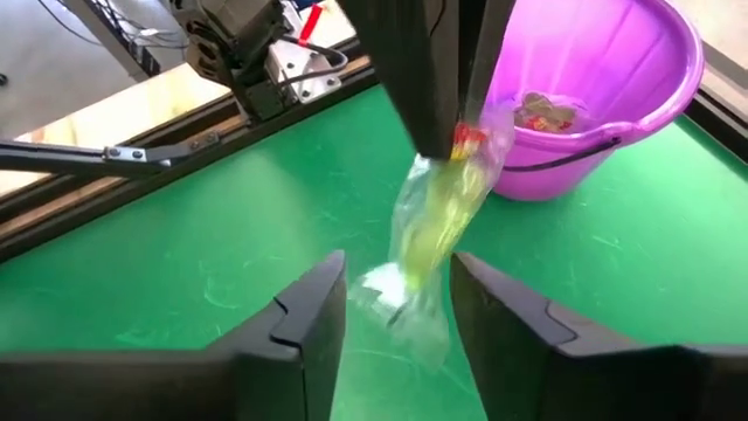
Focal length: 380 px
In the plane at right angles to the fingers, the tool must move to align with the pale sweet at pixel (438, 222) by 9 mm to the right and 12 mm up.
